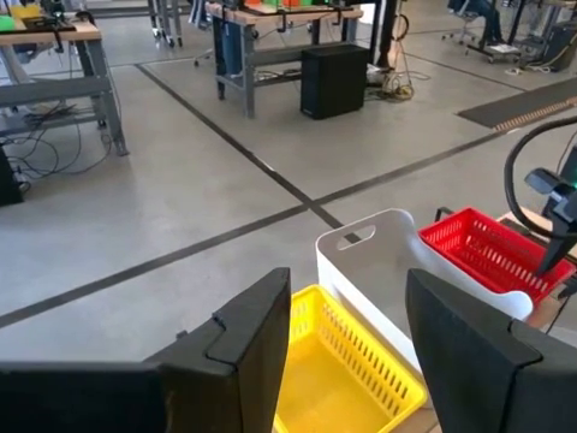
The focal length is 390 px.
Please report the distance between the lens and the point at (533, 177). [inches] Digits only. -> 15.8
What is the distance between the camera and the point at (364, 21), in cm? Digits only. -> 470.0
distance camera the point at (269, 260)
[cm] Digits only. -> 201.6
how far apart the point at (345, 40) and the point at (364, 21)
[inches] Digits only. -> 29.7
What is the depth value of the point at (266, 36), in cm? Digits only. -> 438.0
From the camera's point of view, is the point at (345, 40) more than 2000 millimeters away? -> yes
